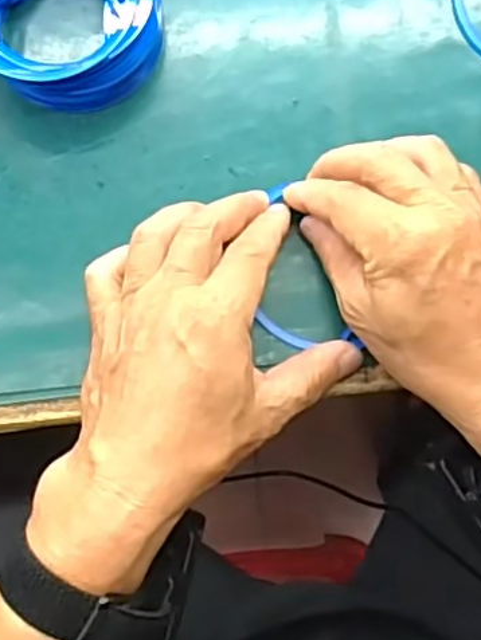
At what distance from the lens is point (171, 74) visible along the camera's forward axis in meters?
0.40

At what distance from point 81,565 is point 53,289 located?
5.46 inches

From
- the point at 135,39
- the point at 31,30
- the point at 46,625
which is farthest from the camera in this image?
the point at 31,30

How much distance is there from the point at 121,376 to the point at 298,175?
5.81 inches

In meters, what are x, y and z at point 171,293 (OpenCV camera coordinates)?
(-0.031, -0.012, 0.330)

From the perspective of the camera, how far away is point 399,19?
0.41 metres

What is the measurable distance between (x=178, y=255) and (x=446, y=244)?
117 millimetres

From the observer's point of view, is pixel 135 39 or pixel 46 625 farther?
pixel 135 39

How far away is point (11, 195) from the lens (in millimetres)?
383

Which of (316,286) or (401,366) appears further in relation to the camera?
(316,286)

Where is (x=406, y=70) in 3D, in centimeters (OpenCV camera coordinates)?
(9.0, -13.6, 40.3)

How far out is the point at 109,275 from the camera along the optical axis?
1.163 feet

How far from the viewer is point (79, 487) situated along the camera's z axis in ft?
1.04

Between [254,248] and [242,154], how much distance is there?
75 millimetres

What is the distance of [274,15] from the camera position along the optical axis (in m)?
0.41

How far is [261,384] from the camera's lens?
1.117 feet

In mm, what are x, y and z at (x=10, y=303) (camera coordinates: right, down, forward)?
(-118, -8, 374)

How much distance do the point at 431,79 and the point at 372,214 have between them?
0.12m

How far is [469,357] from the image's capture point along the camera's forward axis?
321 millimetres

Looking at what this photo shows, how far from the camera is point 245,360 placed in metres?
0.32

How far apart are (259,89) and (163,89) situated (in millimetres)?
53

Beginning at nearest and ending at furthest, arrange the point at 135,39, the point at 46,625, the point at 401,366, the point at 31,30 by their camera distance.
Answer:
1. the point at 46,625
2. the point at 401,366
3. the point at 135,39
4. the point at 31,30

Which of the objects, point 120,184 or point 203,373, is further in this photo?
point 120,184
